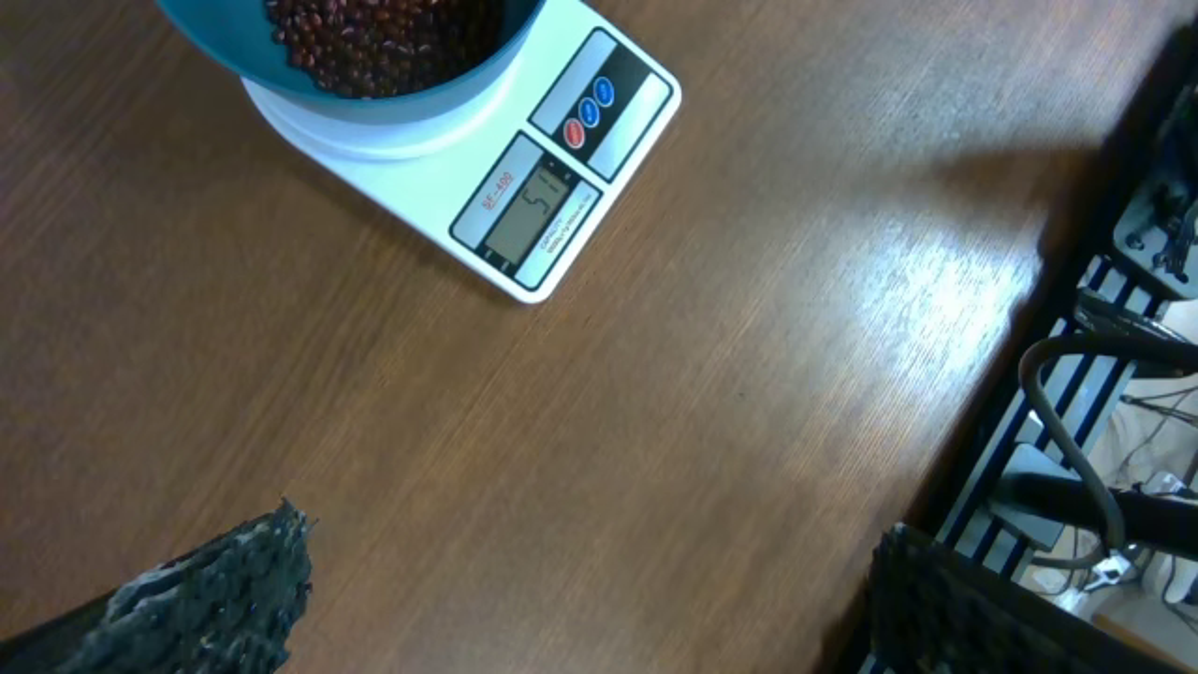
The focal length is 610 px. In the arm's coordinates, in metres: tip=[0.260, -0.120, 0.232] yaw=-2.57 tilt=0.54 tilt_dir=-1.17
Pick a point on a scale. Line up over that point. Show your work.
Scale: pixel (500, 175)
Where the gripper would land: (551, 430)
Offset right in the image ~ -0.029 m
Offset up in the image ~ 0.134 m
Image right, in the arm's axes = (cos(yaw), sin(yaw)) = (cos(-2.57), sin(-2.57)) = (-0.841, -0.541)
Image up, in the arm's axes = (-sin(yaw), cos(yaw)) = (0.541, -0.841)
Move = offset right * image right + offset up * image up = -0.029 * (-0.841, -0.541) + 0.134 * (0.541, -0.841) = (0.097, -0.097) m
New position = tip + move = (0.260, -0.120) + (0.097, -0.097) = (0.357, -0.217) m
Distance to move = sqrt(0.097**2 + (-0.097)**2) = 0.137 m
Lined up before the move (within 0.02 m)? 0.137 >= 0.02, so no
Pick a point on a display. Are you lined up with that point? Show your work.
Display: pixel (513, 234)
Where the gripper would land: (551, 430)
Offset right in the image ~ -0.022 m
Offset up in the image ~ 0.103 m
Image right, in the arm's axes = (cos(yaw), sin(yaw)) = (cos(-2.57), sin(-2.57)) = (-0.841, -0.541)
Image up, in the arm's axes = (-sin(yaw), cos(yaw)) = (0.541, -0.841)
Move = offset right * image right + offset up * image up = -0.022 * (-0.841, -0.541) + 0.103 * (0.541, -0.841) = (0.074, -0.075) m
New position = tip + move = (0.260, -0.120) + (0.074, -0.075) = (0.334, -0.195) m
Distance to move = sqrt(0.074**2 + (-0.075)**2) = 0.105 m
Lined up (within 0.02 m)? 0.105 >= 0.02, so no
